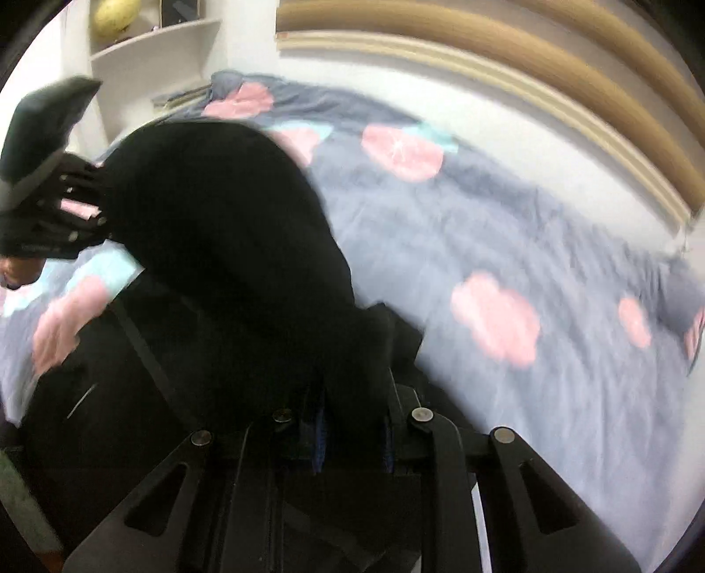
**Question:** Determine whether point (419,237) is positioned at a distance of less than 36 inches from the camera. Reply YES or NO.
**Answer:** YES

**Question:** Determine whether point (443,146) is positioned at a distance of less than 50 inches from the camera. Reply YES or NO.
**Answer:** YES

**Question:** Determine whether point (442,227) is positioned at a distance of less than 42 inches from the camera. Reply YES or NO.
**Answer:** YES

**Question:** Determine whether point (558,357) is positioned at a distance of less than 30 inches from the camera. Reply YES or NO.
**Answer:** YES

